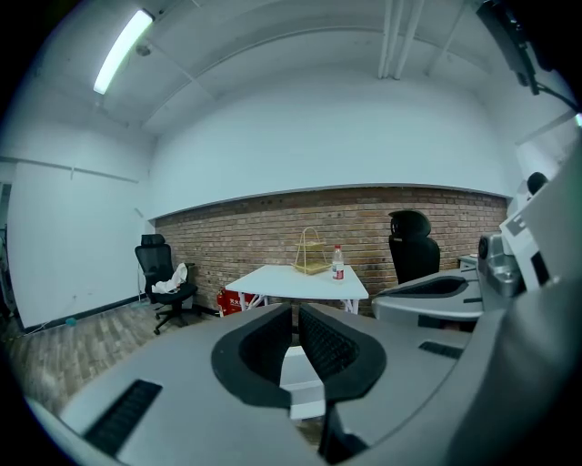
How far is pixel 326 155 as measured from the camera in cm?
101.6

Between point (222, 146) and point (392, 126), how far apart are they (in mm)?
1697

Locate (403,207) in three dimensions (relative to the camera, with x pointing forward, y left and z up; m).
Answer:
(1.006, -0.954, 0.239)

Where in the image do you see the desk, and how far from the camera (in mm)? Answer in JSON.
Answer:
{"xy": [287, 279], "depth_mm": 872}

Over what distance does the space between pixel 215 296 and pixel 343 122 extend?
2313 millimetres

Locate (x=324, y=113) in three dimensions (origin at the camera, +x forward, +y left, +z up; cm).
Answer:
(99.4, -27.5, 110.7)

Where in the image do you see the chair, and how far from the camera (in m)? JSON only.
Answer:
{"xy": [415, 257], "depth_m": 0.605}

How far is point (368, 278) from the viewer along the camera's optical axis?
109.8 centimetres

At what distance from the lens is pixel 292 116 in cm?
106.7

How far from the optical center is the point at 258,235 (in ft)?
4.36

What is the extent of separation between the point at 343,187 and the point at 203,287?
1.99 metres

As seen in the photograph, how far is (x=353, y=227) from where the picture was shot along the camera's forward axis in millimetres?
1120

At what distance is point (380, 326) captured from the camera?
6.3cm

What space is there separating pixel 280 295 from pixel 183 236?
1.80 meters

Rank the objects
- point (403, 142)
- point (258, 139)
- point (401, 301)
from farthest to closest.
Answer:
point (258, 139), point (403, 142), point (401, 301)

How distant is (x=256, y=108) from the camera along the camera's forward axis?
1154 millimetres

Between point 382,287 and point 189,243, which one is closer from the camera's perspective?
point 382,287

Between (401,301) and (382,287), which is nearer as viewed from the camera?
(401,301)

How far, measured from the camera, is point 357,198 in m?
1.10
